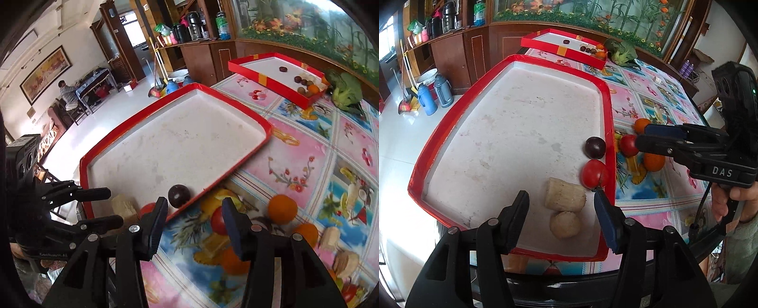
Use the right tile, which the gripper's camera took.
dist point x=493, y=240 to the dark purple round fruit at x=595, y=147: 146 mm
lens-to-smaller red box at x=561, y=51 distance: 334 mm
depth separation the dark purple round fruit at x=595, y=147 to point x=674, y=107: 187 mm
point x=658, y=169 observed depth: 179 mm
